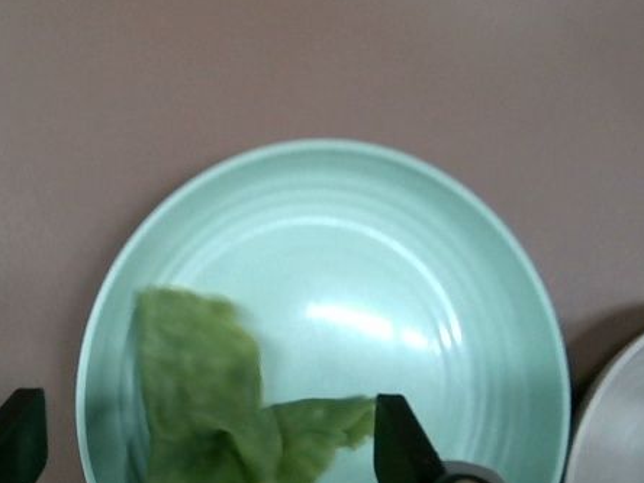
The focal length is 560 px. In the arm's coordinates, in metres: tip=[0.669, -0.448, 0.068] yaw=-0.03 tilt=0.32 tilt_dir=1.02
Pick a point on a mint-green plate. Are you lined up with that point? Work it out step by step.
Mint-green plate: at (369, 273)
Going straight down, the gripper lands at: (199, 398)
Gap right in the image ≈ 0.076 m
Gap up in the image ≈ 0.047 m
Image right, in the arm's axes = (cos(yaw), sin(yaw)) = (cos(-0.03), sin(-0.03)) = (1.000, -0.030)
Image up, in the arm's axes = (-sin(yaw), cos(yaw)) = (0.030, 1.000)
Move = gap right × image right + gap up × image up = 0.076 × (1.000, -0.030) + 0.047 × (0.030, 1.000) = (0.077, 0.045) m
New position = tip + move = (0.669, -0.448) + (0.077, 0.045) = (0.746, -0.403) m
Distance to move = √(0.077² + 0.045²) = 0.089 m
Lined up (within 0.02 m)? 0.089 ≥ 0.02, so no
